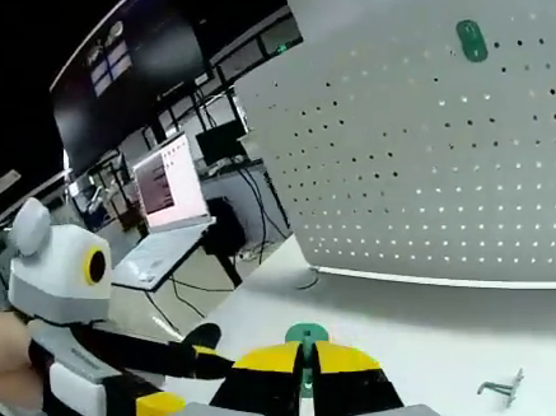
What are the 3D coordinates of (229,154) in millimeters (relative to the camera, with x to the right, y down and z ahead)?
(-513, -562, 2771)

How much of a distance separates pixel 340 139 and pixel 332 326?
0.870ft

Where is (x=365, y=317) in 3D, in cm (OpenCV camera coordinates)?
(12.4, 15.8, 35.0)

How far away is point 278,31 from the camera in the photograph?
128.12 inches

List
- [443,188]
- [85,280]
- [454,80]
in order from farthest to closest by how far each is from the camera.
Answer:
[443,188]
[454,80]
[85,280]

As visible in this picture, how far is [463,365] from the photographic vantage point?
20.6 cm

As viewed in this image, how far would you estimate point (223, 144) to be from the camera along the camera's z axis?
2749 millimetres

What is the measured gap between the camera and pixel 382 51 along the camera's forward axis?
242 mm

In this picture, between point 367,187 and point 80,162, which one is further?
point 80,162

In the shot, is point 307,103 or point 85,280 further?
point 307,103

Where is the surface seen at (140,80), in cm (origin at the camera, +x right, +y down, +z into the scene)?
(-32.9, -29.8, 52.3)

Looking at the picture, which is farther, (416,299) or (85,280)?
(416,299)

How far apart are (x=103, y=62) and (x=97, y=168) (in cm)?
458.1

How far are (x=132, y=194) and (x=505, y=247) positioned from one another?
4456mm

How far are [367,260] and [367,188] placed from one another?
0.424 ft

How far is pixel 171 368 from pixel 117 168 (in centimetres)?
395.7

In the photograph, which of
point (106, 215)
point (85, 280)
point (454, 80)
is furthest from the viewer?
point (106, 215)

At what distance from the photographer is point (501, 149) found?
0.669ft

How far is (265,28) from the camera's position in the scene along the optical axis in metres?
3.305

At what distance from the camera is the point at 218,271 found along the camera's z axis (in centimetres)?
254.3

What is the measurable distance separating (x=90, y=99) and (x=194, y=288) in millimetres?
2106

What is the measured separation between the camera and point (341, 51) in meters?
0.271

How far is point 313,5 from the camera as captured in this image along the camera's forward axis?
7.165 ft
